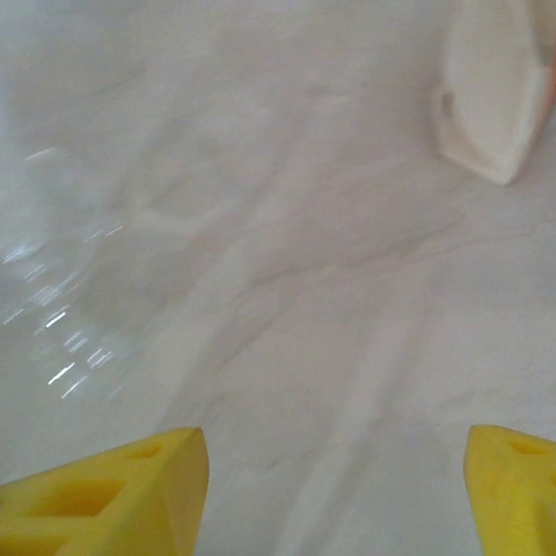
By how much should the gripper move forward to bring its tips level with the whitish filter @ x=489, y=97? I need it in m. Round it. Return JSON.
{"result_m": 0.24}
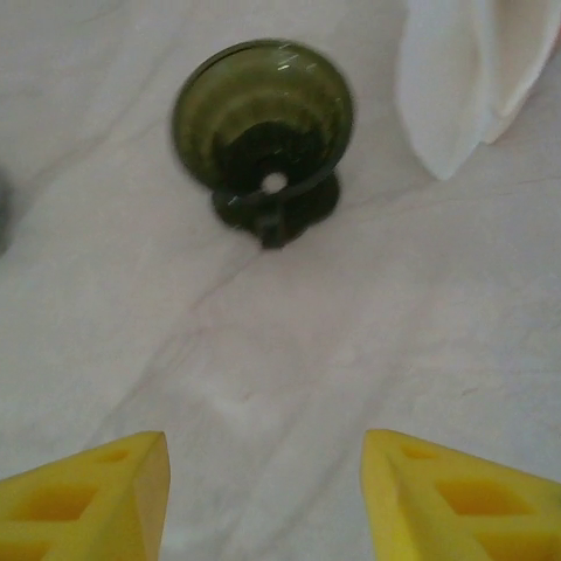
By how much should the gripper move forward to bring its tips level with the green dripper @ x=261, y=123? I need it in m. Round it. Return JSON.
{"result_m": 0.24}
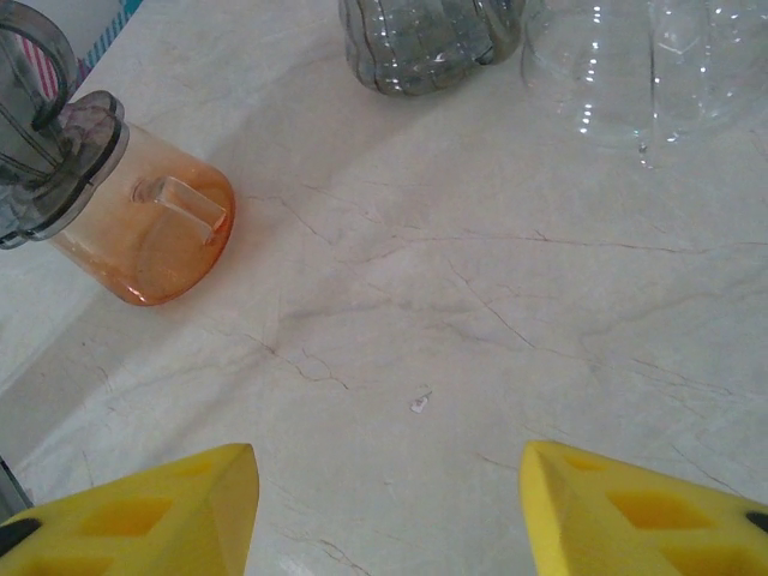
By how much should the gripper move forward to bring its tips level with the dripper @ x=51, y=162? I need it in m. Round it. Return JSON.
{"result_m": 0.16}
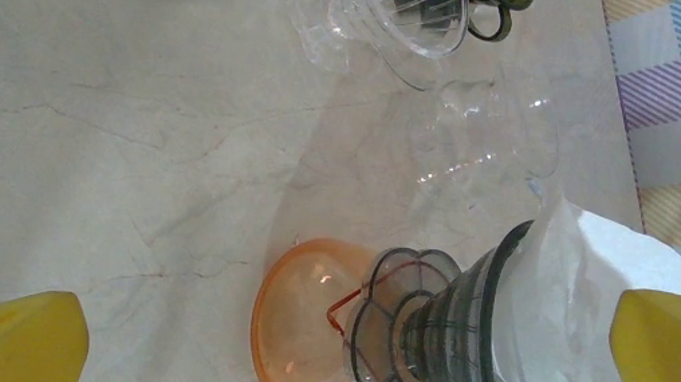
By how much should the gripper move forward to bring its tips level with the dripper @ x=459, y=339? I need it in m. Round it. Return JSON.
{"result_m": 0.07}
